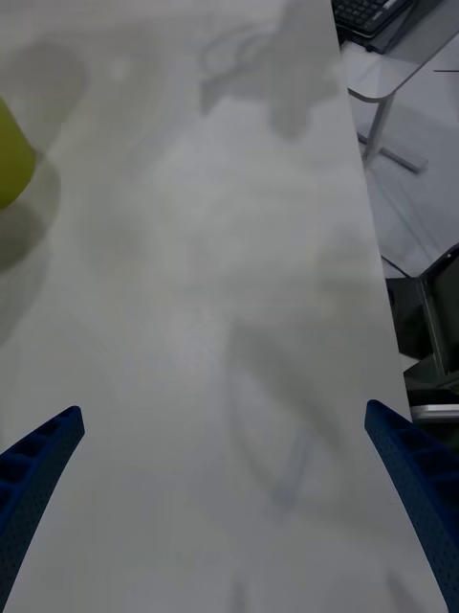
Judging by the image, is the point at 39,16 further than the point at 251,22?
Yes

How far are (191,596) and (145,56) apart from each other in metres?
0.689

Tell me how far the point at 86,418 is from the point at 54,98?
1.586 feet

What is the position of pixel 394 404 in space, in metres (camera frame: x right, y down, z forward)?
(0.150, 0.087, 0.338)

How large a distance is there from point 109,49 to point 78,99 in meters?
0.115

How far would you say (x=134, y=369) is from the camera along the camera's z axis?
376 mm

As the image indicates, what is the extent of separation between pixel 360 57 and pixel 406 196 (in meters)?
0.734

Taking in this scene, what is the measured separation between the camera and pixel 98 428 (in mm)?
356

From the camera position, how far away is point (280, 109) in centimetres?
50.4

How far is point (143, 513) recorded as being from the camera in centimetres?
32.2

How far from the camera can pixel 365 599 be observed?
283mm

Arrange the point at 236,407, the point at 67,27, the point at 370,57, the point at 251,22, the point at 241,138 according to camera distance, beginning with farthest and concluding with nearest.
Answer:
the point at 370,57 → the point at 67,27 → the point at 251,22 → the point at 241,138 → the point at 236,407

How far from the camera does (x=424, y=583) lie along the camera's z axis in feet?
0.928

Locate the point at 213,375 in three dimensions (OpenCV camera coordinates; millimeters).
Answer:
(-14, 65, 365)

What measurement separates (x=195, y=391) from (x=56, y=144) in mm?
404

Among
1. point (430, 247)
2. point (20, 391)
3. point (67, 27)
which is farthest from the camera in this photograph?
point (430, 247)

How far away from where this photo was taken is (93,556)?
313 mm

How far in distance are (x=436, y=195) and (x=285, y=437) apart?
1384 millimetres

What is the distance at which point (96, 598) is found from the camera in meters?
0.301

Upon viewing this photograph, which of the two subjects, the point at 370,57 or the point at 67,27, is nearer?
the point at 67,27

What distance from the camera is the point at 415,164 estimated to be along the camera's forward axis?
1428 mm

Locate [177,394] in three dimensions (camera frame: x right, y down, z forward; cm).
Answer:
(-4.9, 8.2, 36.2)

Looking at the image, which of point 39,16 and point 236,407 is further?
point 39,16
